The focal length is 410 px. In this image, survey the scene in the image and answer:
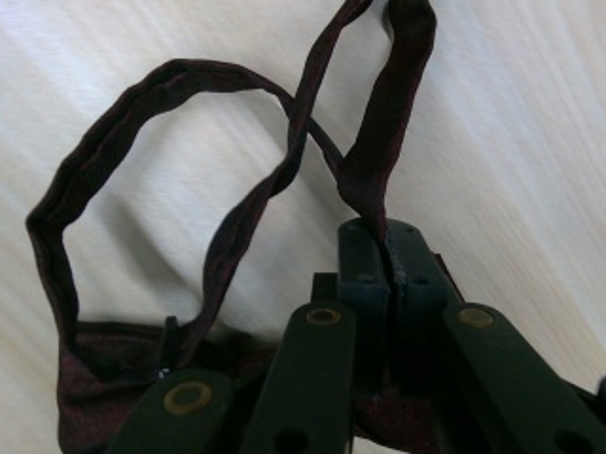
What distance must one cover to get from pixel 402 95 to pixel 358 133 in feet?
0.044

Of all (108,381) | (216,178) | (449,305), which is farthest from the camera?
(216,178)

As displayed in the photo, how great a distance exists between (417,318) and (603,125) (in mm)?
91

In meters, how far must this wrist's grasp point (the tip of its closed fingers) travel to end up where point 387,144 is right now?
0.033

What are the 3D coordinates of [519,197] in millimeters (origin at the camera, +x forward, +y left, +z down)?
(120, -66, -9)

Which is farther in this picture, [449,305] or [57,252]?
[57,252]

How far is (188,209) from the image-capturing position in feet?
0.394

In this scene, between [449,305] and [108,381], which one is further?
[108,381]

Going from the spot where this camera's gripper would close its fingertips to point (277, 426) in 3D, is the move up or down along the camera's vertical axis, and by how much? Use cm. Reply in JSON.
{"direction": "down", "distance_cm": 1.8}

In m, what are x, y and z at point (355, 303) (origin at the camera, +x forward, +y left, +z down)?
(0.078, -0.010, 0.015)

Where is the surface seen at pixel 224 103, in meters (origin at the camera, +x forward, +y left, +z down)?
(0.114, 0.021, -0.034)

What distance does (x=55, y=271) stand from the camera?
4.40 inches

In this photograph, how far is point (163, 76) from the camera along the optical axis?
4.35 inches

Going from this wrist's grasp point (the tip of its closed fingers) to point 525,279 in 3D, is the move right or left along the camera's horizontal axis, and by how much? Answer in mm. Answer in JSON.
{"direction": "right", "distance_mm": 52}

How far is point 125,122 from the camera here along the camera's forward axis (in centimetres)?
11.2

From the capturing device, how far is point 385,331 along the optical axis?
0.080m

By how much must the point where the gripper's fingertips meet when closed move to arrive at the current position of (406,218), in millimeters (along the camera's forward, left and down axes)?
(10, -12, -9)

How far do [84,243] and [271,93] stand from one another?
6.8 cm

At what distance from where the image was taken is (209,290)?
123mm

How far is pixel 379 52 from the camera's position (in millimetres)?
111

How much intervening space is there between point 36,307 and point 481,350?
0.404ft

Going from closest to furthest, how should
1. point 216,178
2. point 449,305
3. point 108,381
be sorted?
point 449,305 → point 108,381 → point 216,178

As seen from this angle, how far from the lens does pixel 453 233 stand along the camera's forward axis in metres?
0.122

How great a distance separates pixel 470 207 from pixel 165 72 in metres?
0.093

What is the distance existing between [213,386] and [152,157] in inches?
3.01

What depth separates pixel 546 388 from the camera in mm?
52
